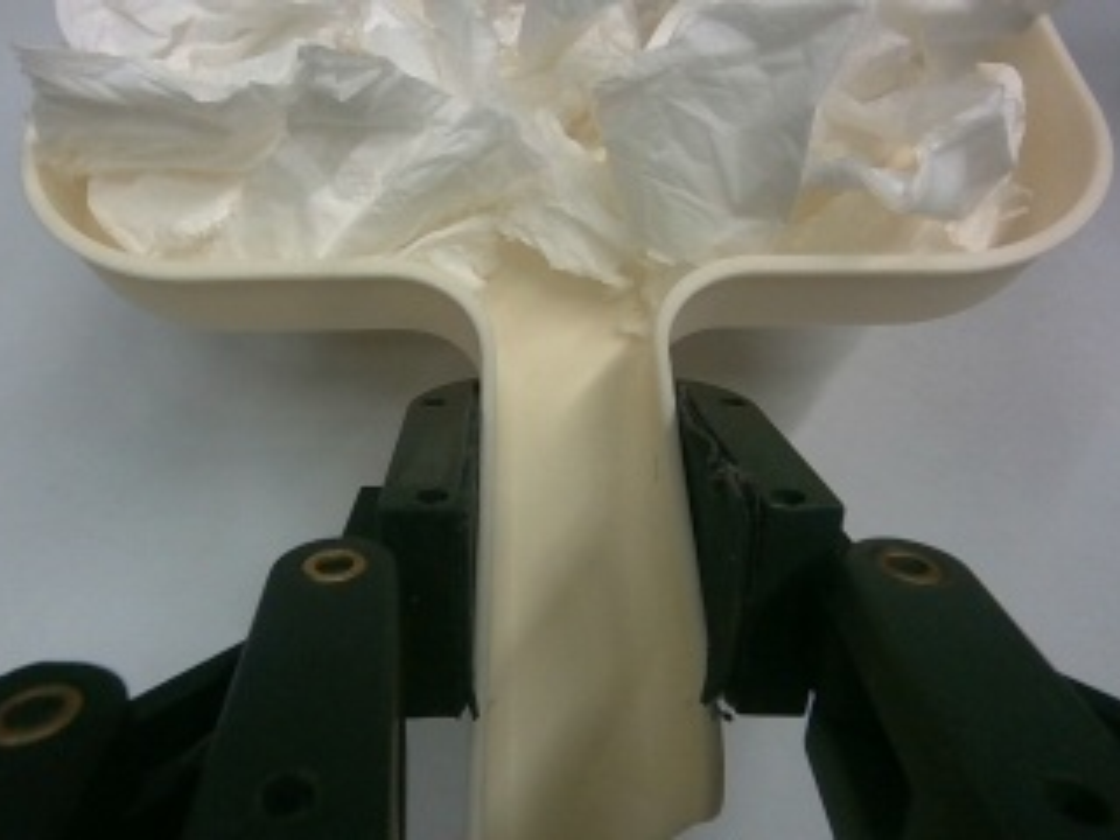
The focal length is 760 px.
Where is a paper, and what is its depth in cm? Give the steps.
Location: (614, 131)
Opposite edges: (36, 143), (1020, 143)
Size in pixels = 1020 - 36 = 984 px
Physical size ≈ 14.2 cm
Distance = focal length · physical size / size in pixels = 760 · 14.2 / 984 = 11.0 cm
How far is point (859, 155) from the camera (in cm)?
12.0
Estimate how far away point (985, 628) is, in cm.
6.1
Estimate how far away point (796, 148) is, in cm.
11.5
